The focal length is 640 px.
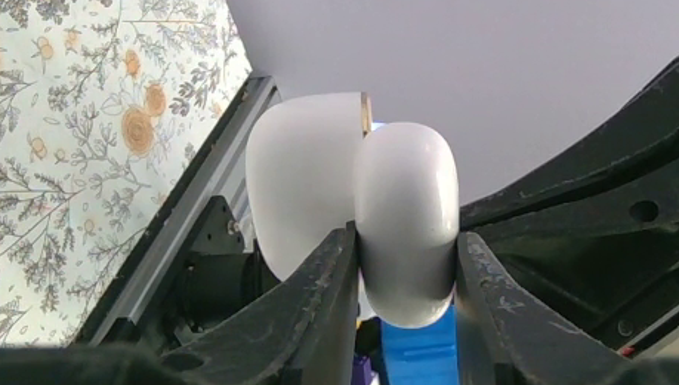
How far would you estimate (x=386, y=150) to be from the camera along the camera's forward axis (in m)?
0.131

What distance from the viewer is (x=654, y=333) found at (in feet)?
0.678

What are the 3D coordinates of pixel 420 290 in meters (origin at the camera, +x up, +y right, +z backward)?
(-0.021, 0.018, -0.137)

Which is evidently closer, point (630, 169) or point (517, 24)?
point (630, 169)

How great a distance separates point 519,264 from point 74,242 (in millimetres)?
354

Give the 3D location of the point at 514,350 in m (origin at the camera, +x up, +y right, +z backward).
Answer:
(-0.020, 0.022, -0.078)

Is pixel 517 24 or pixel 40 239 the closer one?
pixel 40 239

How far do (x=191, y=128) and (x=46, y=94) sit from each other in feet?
0.583

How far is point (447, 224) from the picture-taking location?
0.134 meters

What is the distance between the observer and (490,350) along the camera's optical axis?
79 millimetres

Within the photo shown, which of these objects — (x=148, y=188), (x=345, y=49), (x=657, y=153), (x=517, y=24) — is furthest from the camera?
(x=345, y=49)

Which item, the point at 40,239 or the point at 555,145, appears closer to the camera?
the point at 40,239

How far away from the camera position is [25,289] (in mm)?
419

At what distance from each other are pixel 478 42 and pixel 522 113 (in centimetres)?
11.2

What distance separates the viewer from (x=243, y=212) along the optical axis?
687mm

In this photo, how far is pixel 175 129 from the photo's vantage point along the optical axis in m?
0.590

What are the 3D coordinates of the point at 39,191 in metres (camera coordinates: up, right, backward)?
(0.001, -0.192, -0.435)

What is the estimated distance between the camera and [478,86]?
2.474 feet

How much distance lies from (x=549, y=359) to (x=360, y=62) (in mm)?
710

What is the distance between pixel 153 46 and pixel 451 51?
338 mm

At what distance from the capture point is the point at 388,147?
13.1 cm

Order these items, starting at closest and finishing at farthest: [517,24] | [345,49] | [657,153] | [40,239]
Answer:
[657,153] → [40,239] → [517,24] → [345,49]
